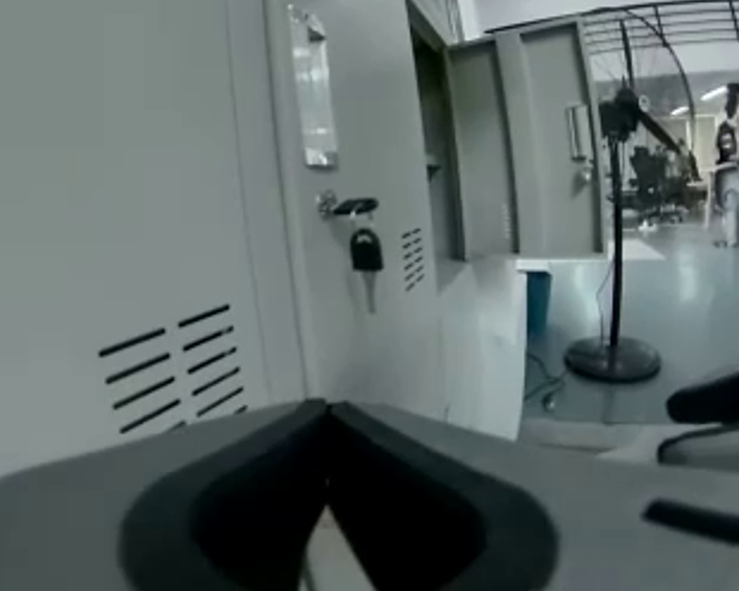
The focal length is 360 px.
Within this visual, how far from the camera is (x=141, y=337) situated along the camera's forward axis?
0.414ft

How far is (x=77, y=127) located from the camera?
0.09 metres

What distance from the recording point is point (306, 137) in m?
0.20

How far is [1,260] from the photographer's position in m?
0.08

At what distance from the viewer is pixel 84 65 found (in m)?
0.09

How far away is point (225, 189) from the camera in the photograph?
0.16 m

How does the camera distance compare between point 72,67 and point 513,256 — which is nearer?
point 72,67

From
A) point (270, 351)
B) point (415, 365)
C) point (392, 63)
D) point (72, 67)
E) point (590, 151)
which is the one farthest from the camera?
point (590, 151)

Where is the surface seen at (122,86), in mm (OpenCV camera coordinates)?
(-94, -77, 103)

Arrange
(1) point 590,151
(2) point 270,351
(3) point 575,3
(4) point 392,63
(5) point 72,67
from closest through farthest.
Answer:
1. (5) point 72,67
2. (2) point 270,351
3. (4) point 392,63
4. (1) point 590,151
5. (3) point 575,3

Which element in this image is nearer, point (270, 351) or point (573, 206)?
point (270, 351)

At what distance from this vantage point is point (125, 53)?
10.0cm

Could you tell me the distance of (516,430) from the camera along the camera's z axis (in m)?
1.17

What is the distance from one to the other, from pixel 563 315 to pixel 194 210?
227.8 centimetres

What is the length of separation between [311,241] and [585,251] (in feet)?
1.84

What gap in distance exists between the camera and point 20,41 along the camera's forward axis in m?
0.07

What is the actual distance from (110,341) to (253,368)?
0.263 ft

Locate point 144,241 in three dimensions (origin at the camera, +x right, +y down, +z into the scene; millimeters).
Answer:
(-87, -18, 123)

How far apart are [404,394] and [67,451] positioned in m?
0.32

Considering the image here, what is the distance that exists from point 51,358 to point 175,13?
0.499 ft

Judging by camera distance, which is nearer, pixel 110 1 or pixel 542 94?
pixel 110 1

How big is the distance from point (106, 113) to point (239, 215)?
79 mm

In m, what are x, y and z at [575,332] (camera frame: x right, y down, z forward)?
(1.091, 0.223, 1.828)
